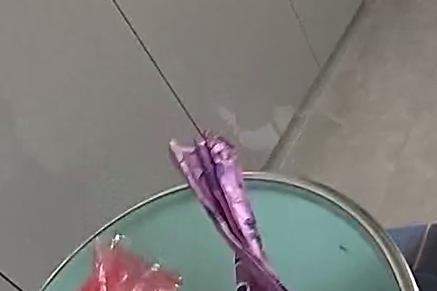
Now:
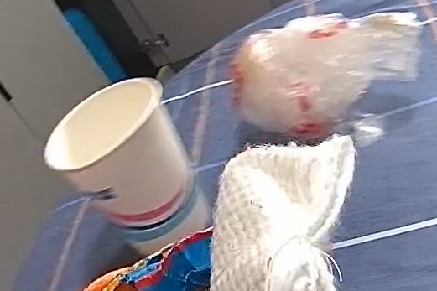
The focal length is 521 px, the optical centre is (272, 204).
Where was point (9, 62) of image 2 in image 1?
out of view
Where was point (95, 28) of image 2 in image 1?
out of view
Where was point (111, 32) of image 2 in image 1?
out of view
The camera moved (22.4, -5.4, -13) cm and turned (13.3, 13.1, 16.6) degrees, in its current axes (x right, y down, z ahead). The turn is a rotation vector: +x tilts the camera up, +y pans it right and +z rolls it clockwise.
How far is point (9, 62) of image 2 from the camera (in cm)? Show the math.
Match in image 1: out of view, so can't triangulate
Depth by eye: about 111.3 cm
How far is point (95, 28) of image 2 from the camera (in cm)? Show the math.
Match in image 1: out of view, so can't triangulate
Depth by eye: about 174.1 cm
